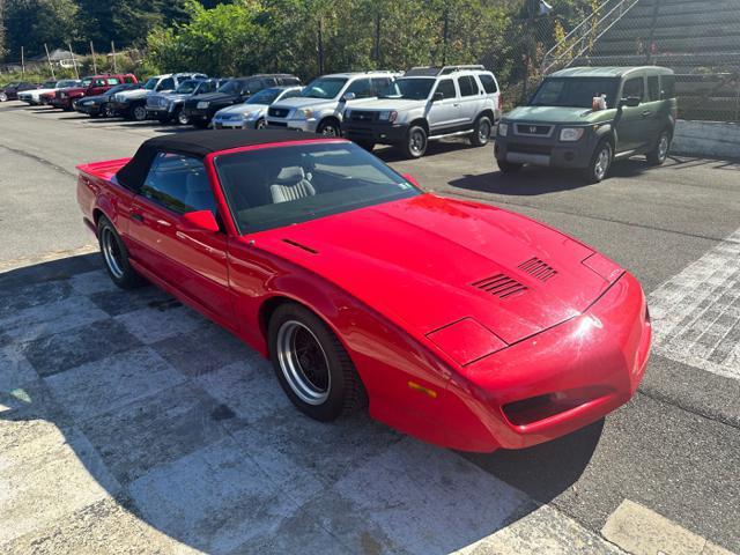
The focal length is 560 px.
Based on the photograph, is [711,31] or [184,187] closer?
[184,187]

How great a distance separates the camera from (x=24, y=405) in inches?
133

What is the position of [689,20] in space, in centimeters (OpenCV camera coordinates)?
(1018, -820, 1780)

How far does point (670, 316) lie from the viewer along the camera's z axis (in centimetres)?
442

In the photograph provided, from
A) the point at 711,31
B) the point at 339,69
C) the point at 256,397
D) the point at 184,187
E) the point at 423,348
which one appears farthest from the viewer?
the point at 339,69

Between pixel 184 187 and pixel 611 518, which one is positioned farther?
pixel 184 187

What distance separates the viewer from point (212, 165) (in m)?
3.72

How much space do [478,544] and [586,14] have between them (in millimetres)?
22152

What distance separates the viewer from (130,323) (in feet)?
14.6

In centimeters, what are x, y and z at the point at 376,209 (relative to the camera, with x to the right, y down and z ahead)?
(4, -46, 378)

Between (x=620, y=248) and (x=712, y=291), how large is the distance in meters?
1.34

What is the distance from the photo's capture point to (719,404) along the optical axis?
128 inches

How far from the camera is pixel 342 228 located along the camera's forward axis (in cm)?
344

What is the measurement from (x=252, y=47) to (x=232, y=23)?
3.18 meters

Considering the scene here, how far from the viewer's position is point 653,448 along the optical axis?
2.88 metres

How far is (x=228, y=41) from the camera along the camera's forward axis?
27.0 meters

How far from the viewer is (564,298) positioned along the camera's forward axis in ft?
9.28

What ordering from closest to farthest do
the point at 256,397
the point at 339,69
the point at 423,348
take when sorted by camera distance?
the point at 423,348 < the point at 256,397 < the point at 339,69

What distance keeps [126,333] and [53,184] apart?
767 cm

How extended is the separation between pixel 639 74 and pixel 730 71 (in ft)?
20.5

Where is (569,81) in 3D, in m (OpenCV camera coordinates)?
(3.61, -3.54, 10.10)

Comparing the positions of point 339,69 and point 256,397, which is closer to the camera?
point 256,397

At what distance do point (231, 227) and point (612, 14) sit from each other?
19.9 m
